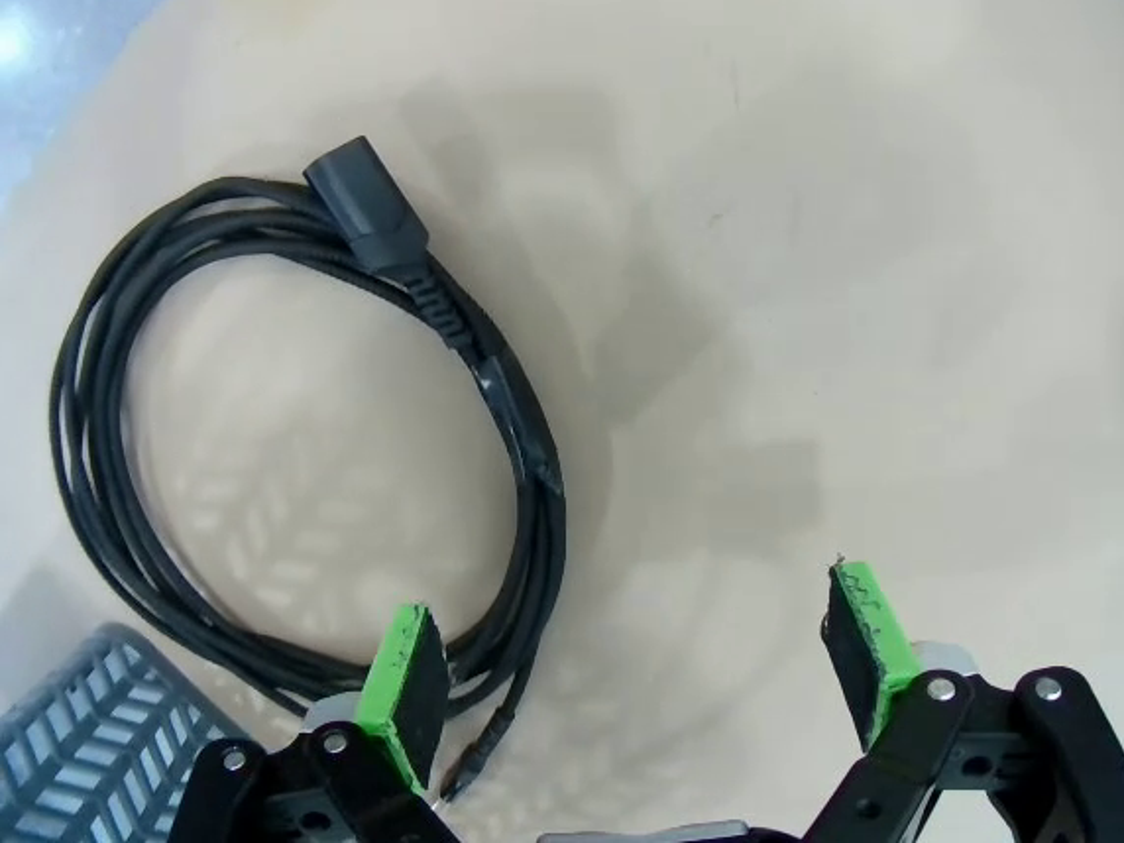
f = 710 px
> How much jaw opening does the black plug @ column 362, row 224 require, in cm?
1.7 cm
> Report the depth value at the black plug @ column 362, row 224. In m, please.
0.152 m
